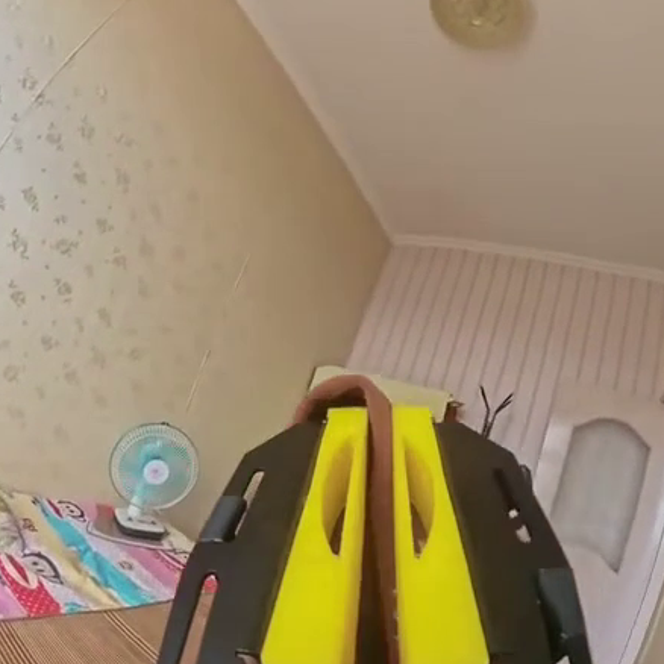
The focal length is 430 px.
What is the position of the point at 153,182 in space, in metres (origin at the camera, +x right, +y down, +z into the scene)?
(-0.877, -0.752, 1.993)

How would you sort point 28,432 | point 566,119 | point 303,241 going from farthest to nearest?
point 303,241, point 566,119, point 28,432

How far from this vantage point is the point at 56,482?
1730 millimetres

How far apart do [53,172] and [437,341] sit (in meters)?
2.79

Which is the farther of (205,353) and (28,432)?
(205,353)

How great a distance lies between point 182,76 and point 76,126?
0.63 metres

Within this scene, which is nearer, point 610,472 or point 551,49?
point 551,49

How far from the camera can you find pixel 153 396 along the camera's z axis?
217.9cm

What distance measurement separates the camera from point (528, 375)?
9.675 feet

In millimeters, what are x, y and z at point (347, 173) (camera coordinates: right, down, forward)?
(99, -1211, 3190)

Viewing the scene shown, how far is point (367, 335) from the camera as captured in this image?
3627mm

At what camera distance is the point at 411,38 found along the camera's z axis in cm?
201.6

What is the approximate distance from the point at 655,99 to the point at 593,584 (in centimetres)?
296.8

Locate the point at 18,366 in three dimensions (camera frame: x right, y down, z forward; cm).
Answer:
(-134.6, 8.4, 157.8)

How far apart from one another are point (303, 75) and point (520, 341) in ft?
7.94

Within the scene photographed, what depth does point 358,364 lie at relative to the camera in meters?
3.46

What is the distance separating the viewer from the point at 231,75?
2193 millimetres

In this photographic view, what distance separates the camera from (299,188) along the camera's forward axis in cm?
280.5

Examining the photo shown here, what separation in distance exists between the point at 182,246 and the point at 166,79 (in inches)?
34.02

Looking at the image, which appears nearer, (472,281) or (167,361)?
(167,361)

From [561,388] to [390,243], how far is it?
1.98m

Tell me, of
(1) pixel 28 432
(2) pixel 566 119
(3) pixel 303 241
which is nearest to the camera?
(1) pixel 28 432

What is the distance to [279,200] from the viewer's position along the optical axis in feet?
8.82
